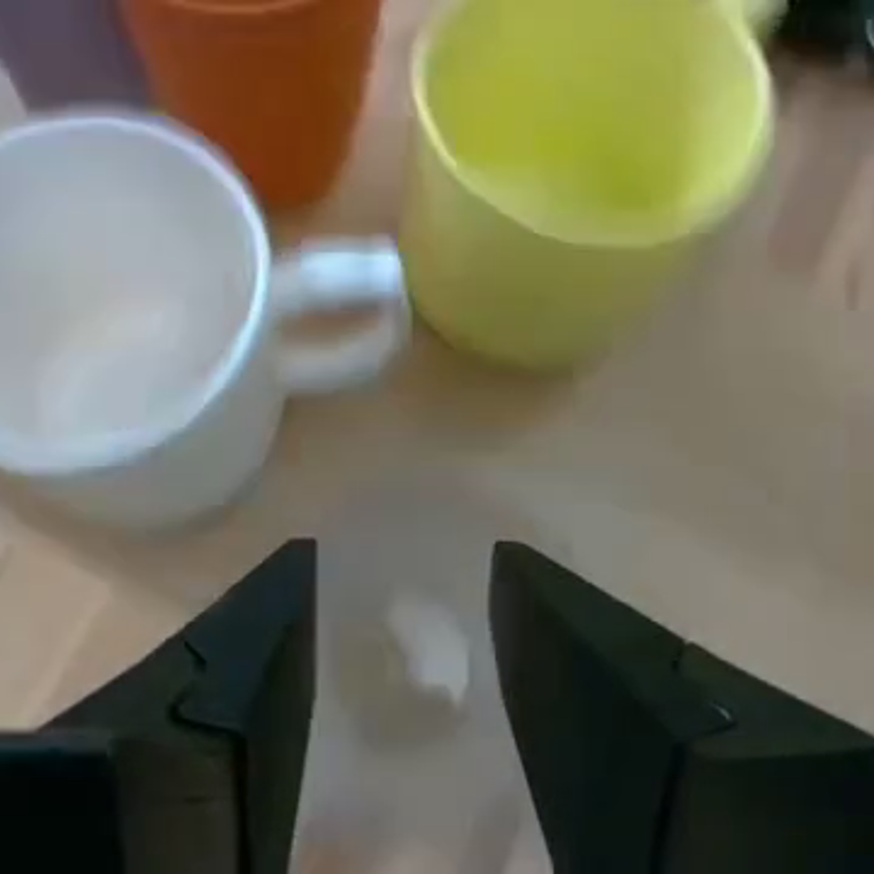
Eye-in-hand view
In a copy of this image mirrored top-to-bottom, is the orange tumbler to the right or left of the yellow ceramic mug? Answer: left
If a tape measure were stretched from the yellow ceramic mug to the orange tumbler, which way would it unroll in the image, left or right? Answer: left
